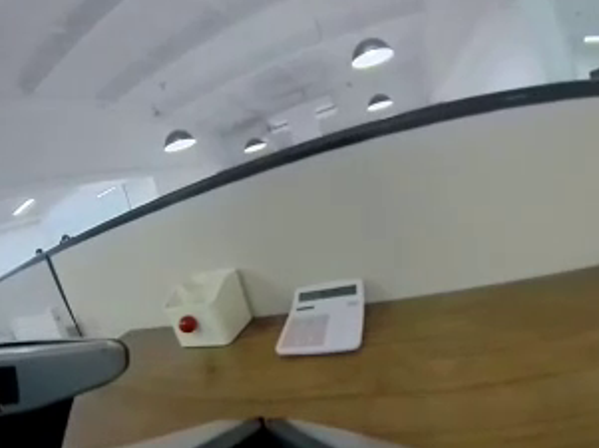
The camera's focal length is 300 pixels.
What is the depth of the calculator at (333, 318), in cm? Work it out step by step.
Actual size ≈ 11.6 cm
Edges: (287, 318), (363, 318)
Apparent size = 363 − 287 = 76 px
Distance from the camera = focal length × actual size ÷ apparent size = 300 × 11.6 ÷ 76 = 45.8 cm
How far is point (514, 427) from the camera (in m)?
0.185
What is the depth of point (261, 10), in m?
3.112
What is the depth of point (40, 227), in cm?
521.5
